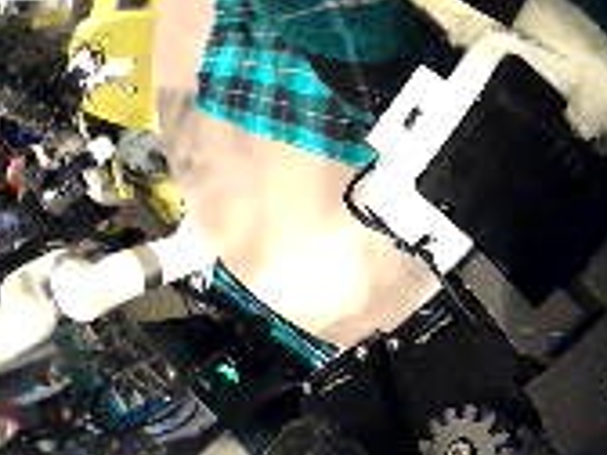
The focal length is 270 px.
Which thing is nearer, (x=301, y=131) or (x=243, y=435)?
(x=301, y=131)

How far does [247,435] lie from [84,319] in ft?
1.128

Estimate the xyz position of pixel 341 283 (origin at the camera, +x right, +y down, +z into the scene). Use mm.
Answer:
(51, 75, 367)

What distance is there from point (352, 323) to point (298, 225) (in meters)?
0.156

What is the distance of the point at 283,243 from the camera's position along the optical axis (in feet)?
1.317

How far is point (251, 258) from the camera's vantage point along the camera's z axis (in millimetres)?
448

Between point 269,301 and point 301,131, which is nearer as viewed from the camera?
point 301,131

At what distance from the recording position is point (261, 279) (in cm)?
44.7

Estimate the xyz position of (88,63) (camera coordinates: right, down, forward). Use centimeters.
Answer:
(-24.5, -18.4, 21.8)

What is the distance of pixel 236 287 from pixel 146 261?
0.653 ft

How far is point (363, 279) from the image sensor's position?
34.9cm

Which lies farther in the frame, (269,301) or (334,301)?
(269,301)

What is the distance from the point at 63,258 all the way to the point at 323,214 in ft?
1.536

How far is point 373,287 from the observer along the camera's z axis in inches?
13.51

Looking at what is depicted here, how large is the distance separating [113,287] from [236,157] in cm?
33.0

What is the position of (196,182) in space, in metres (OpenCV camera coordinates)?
(-0.197, -0.081, 0.476)

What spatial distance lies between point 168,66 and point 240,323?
21.71 inches

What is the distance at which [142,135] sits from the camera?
134.8 centimetres

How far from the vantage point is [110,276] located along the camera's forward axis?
42.7 centimetres

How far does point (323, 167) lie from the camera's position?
1.100ft

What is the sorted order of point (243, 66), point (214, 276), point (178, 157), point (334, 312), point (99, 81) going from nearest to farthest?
point (99, 81), point (243, 66), point (334, 312), point (178, 157), point (214, 276)

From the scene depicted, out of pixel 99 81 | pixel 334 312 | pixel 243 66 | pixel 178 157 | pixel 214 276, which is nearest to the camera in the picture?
pixel 99 81

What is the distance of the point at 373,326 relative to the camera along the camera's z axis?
14.09 inches
